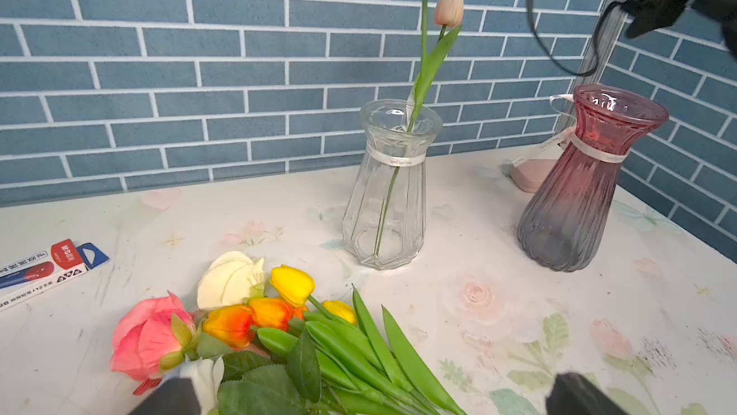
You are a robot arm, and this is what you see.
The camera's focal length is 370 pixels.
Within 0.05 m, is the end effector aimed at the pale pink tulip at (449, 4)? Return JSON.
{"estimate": false}
